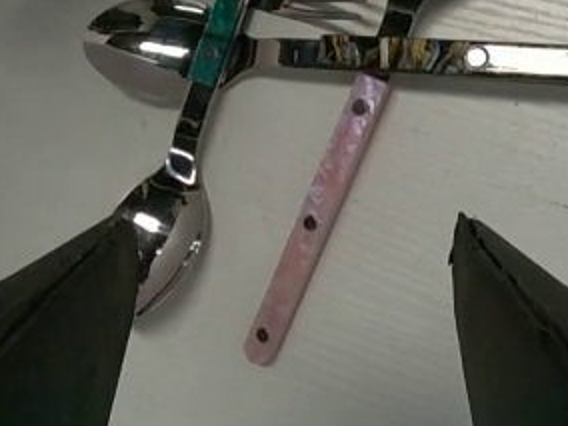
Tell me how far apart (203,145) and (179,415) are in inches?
4.23

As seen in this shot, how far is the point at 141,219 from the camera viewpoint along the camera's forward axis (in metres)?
0.302

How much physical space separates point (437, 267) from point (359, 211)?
3.5 cm

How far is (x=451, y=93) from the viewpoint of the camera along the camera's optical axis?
278mm

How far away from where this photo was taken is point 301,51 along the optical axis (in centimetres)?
28.6

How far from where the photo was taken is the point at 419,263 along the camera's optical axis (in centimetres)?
28.3

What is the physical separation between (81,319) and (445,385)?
0.189 m

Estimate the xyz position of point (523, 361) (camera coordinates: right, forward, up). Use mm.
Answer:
(30, 99, -19)

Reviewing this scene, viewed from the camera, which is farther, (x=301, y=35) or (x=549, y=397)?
(x=301, y=35)

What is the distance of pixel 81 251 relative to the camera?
124 mm

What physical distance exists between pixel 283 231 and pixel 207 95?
60 millimetres

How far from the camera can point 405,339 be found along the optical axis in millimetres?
286

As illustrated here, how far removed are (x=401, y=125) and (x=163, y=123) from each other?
9.9cm

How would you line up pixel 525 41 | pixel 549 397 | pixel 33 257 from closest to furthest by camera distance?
pixel 549 397
pixel 525 41
pixel 33 257

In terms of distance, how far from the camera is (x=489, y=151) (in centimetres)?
27.3

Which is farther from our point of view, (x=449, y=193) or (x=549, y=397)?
(x=449, y=193)

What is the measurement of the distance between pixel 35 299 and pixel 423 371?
0.203 meters

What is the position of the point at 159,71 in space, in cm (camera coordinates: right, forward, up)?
(-4.8, 30.2, 5.5)

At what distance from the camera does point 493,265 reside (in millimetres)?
117

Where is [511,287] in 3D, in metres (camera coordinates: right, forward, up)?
(0.031, 0.106, -0.010)

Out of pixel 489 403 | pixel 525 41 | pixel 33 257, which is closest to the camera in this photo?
pixel 489 403

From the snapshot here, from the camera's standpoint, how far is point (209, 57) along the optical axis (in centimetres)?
29.9

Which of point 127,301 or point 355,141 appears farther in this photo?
point 355,141
